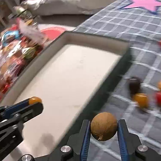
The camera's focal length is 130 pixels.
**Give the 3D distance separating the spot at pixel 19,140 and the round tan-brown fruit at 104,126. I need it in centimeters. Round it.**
Roughly 9 centimeters

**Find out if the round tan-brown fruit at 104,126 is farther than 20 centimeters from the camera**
No

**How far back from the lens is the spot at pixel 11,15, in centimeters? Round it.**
Roughly 407 centimeters

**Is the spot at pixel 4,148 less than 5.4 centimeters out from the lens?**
No

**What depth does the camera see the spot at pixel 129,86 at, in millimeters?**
Roughly 206 millimeters

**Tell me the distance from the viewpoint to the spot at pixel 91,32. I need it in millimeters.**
Roughly 376 millimeters

